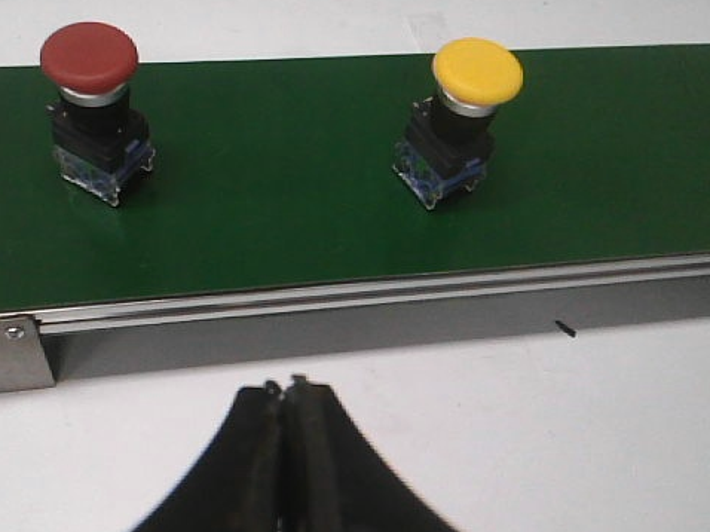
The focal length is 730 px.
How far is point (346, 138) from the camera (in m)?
0.38
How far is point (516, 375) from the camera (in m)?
0.39
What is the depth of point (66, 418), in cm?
35.3
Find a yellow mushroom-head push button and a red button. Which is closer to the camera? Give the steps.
Yellow mushroom-head push button: at (446, 149), depth ≈ 32.4 cm
Red button: at (89, 57), depth ≈ 28.5 cm
Comparison: 28.5 < 32.4
Answer: red button
